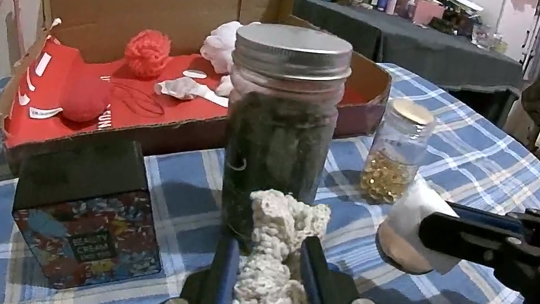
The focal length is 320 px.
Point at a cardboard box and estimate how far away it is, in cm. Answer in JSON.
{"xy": [99, 7], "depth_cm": 35.9}
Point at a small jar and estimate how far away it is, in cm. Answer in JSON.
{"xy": [400, 142], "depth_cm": 22.7}
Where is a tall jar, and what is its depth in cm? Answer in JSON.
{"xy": [289, 73], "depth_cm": 13.1}
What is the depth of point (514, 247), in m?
0.103
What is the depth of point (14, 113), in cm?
19.7
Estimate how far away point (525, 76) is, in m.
1.632
